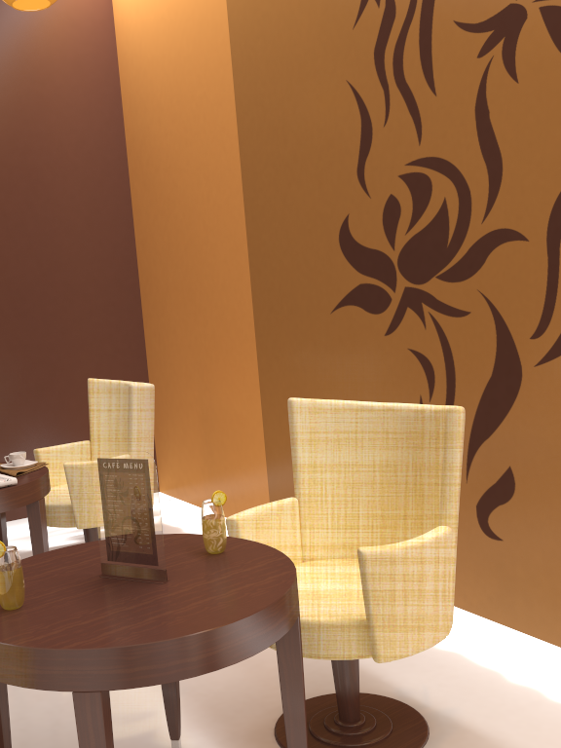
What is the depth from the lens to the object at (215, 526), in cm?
240.9
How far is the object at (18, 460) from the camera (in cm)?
407.4
